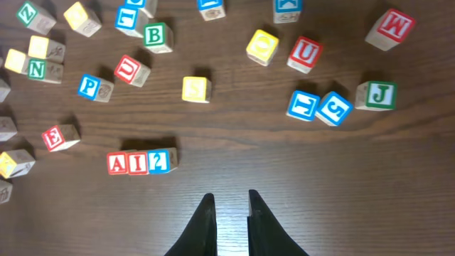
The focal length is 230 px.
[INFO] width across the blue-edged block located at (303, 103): 0.03 metres
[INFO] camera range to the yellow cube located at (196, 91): 0.29 metres
